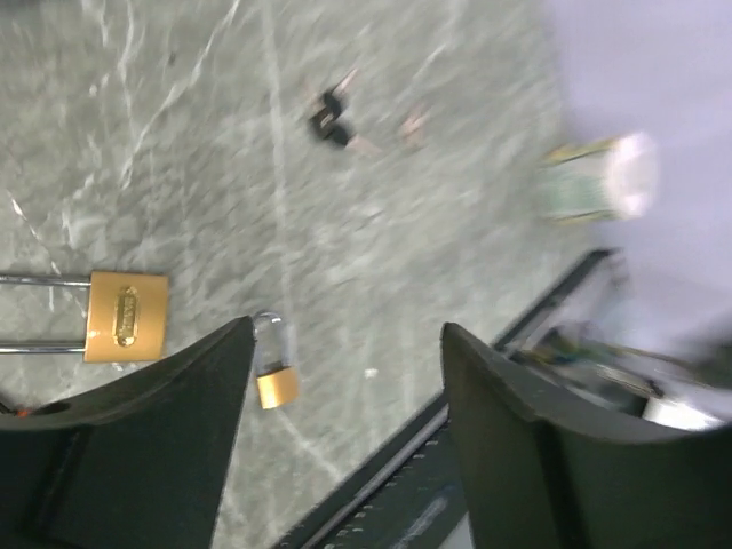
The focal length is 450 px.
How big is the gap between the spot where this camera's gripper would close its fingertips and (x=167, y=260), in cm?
20.8

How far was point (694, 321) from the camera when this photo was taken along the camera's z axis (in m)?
0.66

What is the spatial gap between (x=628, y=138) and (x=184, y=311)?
0.51m

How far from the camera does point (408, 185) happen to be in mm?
437

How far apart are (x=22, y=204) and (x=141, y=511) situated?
0.26 m

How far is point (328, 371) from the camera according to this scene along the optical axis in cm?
39.3

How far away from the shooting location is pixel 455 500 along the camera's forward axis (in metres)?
0.49

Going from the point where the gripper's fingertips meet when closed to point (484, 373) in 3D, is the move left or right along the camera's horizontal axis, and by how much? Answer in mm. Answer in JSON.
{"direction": "right", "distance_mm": 32}

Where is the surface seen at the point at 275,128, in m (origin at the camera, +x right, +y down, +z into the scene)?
(-0.070, -0.117, 0.351)

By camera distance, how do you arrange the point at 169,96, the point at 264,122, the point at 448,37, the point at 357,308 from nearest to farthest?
the point at 169,96 → the point at 264,122 → the point at 357,308 → the point at 448,37

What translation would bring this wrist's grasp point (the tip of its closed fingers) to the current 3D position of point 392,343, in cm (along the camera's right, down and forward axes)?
(3.3, 4.7, 28.6)

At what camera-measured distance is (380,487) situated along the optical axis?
17.13 inches

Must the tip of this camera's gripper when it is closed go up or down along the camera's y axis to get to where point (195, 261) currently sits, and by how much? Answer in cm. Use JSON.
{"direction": "up", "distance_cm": 2.9}

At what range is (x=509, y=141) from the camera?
529mm

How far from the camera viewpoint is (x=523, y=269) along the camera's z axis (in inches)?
21.89

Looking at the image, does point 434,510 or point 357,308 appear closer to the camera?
point 357,308

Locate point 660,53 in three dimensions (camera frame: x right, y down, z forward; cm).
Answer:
(35.1, -26.6, 52.5)

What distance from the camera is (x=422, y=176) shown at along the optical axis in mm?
447

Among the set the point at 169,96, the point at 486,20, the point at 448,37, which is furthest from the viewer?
the point at 486,20

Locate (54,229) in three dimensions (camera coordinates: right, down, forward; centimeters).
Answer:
(-18.8, -2.9, 26.9)

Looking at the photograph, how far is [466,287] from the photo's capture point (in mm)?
494

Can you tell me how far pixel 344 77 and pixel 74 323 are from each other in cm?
28.3

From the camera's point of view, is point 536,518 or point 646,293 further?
point 646,293

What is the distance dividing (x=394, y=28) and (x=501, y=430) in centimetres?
42.4

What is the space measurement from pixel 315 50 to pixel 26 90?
0.21m

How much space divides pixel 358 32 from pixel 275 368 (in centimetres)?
30.0

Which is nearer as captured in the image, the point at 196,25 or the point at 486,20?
the point at 196,25
